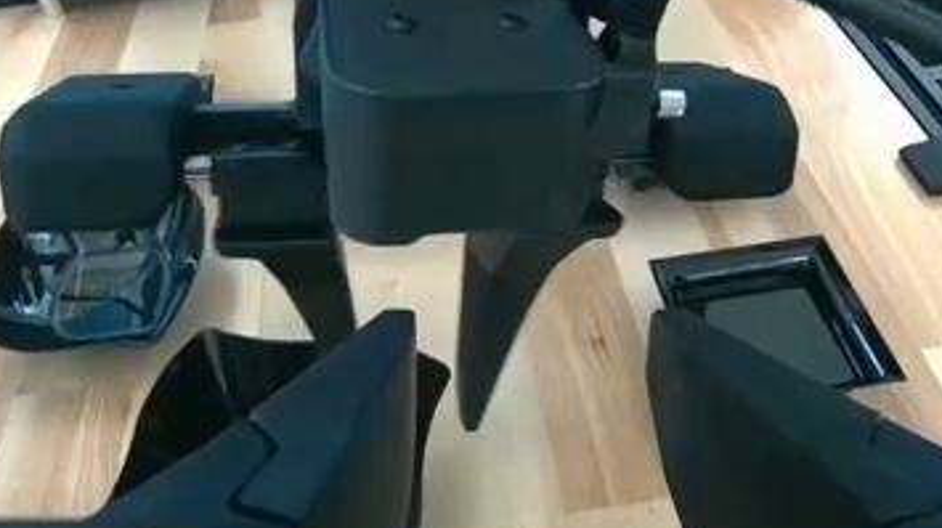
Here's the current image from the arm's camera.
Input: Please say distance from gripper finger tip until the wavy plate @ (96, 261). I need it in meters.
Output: 0.256
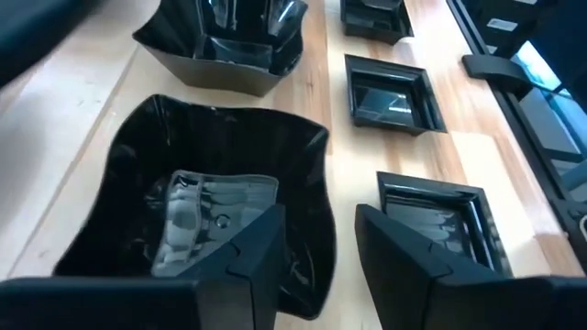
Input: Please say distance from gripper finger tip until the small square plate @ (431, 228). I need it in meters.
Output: 0.078
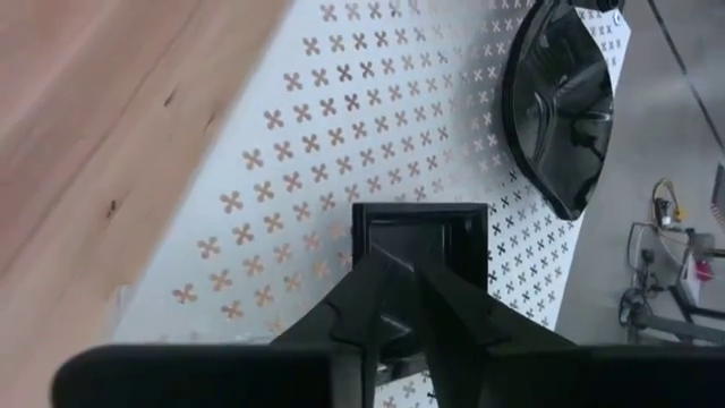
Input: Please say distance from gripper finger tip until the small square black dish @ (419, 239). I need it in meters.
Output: 0.023
